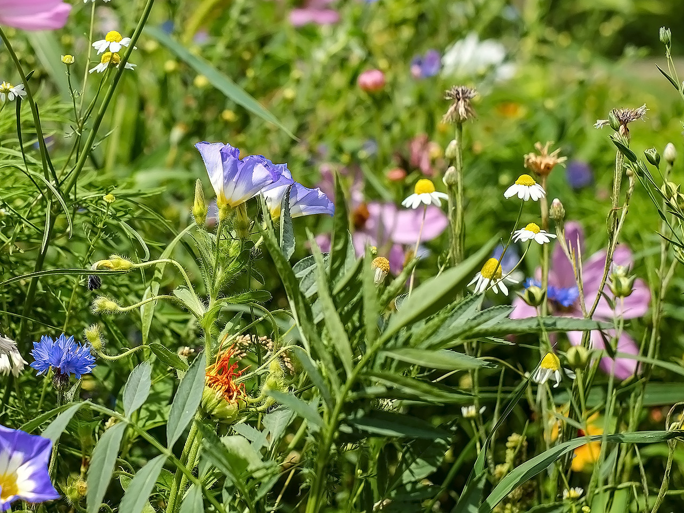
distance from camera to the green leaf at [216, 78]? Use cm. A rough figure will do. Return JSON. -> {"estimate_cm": 67}
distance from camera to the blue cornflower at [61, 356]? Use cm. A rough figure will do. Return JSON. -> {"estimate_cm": 48}
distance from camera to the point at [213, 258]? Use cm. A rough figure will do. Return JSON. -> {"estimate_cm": 48}
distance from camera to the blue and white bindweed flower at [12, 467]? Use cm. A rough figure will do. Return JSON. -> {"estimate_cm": 44}
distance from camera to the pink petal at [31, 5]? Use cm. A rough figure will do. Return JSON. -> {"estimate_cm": 65}
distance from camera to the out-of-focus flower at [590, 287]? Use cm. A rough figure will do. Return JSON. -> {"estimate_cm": 73}
